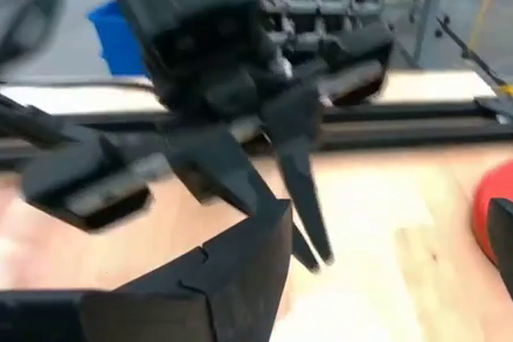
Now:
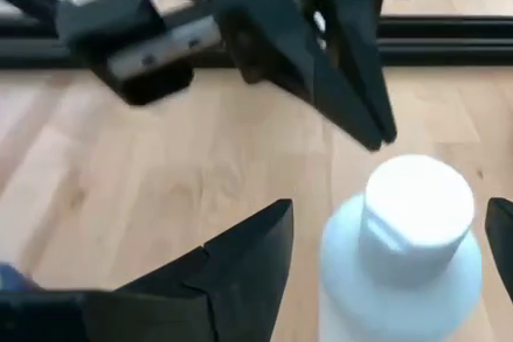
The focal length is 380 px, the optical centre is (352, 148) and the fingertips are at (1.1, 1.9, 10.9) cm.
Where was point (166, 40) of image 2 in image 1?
[124, 174]
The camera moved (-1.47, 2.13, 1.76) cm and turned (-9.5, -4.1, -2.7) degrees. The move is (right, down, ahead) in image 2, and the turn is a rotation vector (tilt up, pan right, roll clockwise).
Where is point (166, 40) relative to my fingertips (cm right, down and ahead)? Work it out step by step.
Same point in image 1: (124, 174)
Lens distortion: small
Corrected for the turn = (124, 174) rotated by (9.5, 4.1, 2.7) degrees = (159, 101)
Parallax in y = 101 - 40 = 61 px
Pixels from centre = 101 - 148 = -47 px
Depth = (focal length * move down - pixels from centre * move ahead) / parallax = (380 * 2.13 - (-47) * 1.76) / 61 = (809.4 - (-82.72)) / 61 = 892.12 / 61 = 14.6 cm
Right of the camera = (x - centre x) * depth / focal length = (166 - 352) * 14.6 / 380 = -7.1 cm
Down from the camera = (y - centre y) * depth / focal length = (40 - 148) * 14.6 / 380 = -4.1 cm
Offset = (right, down, depth) - fingertips = (-7.1, -4.1, 14.6) - (1.1, 1.9, 10.9) = (-8.2, -6.0, 3.7) cm
Would the fingertips close on that exact spot? no
